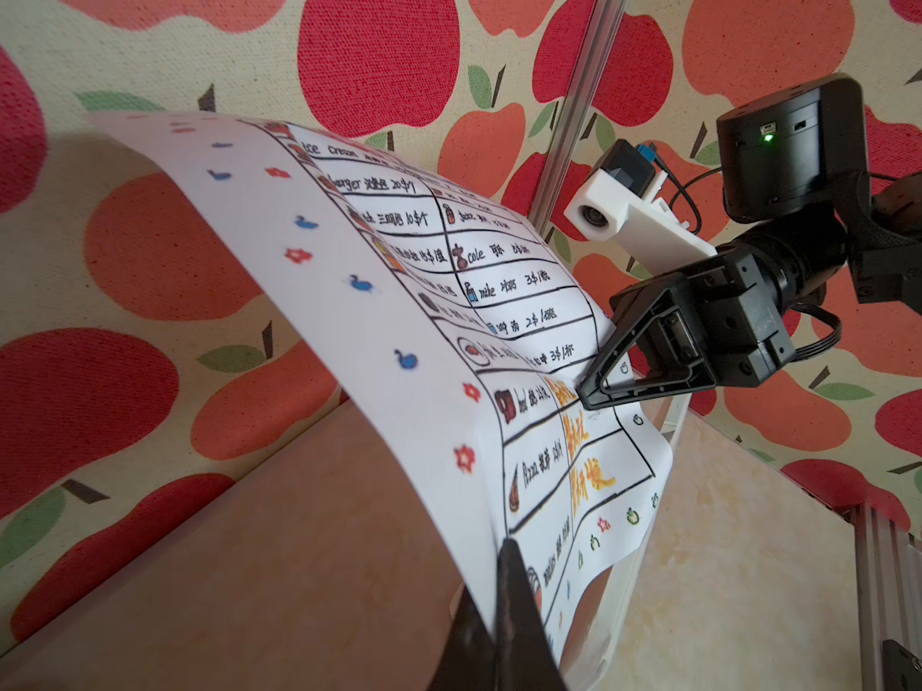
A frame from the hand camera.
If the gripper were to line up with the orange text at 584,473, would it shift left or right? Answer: Right, that's it.
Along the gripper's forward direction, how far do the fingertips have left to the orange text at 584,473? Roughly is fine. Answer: It's 3 inches.
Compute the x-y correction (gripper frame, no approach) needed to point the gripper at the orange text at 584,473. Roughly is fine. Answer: The gripper should go 2 inches right and 2 inches down.
